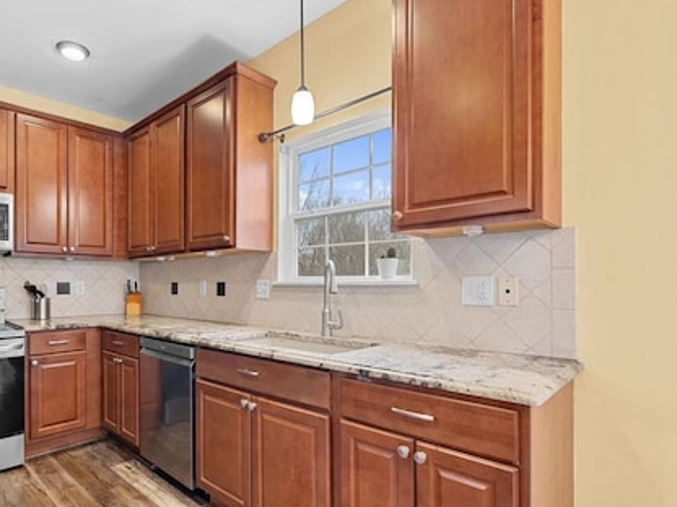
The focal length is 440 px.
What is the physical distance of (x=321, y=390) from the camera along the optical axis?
1667 millimetres

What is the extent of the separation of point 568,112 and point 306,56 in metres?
1.48

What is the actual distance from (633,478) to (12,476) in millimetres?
3047

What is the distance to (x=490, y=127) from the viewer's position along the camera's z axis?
5.41 ft

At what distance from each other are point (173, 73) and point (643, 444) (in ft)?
10.6

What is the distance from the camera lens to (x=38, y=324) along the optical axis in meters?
2.85

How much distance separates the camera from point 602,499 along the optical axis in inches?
65.5

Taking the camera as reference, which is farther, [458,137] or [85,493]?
[85,493]

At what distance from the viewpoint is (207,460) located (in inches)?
83.1

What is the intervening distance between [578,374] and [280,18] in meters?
2.29

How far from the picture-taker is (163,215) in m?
3.03

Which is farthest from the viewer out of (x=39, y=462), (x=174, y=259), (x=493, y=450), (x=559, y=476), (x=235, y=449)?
(x=174, y=259)

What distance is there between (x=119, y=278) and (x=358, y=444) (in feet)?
9.93

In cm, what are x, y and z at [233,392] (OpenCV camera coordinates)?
(-50, 65, 199)

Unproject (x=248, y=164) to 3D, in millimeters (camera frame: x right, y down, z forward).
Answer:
(-559, -534, 2643)

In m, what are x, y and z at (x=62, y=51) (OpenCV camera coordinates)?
(-1.76, -1.29, 2.63)

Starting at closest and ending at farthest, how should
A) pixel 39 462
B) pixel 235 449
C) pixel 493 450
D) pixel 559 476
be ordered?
pixel 493 450, pixel 559 476, pixel 235 449, pixel 39 462

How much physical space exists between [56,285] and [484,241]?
3.18m

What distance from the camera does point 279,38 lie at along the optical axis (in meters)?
2.75

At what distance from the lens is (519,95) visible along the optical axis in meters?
1.60

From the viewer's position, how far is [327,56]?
99.8 inches

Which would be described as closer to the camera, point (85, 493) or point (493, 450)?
point (493, 450)

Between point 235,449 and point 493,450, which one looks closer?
point 493,450
